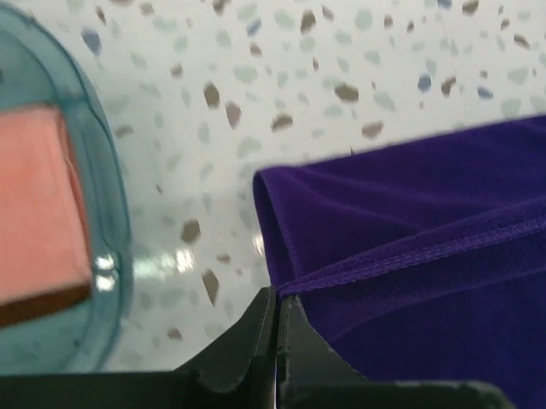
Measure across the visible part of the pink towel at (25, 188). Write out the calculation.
Real size ≈ 12.6 cm
Edges: (17, 110), (36, 296)
Apparent size = √((36 - 17)² + (296 - 110)²) = 187 px
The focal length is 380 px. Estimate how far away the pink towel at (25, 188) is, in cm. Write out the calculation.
Distance = focal length · real size / apparent size = 380 · 12.6 / 187 = 25.6 cm
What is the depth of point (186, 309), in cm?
29.2
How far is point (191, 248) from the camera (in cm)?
29.6
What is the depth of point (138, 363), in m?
0.284
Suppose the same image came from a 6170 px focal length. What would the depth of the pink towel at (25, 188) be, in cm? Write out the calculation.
Distance = focal length · real size / apparent size = 6170 · 12.6 / 187 = 415.7 cm
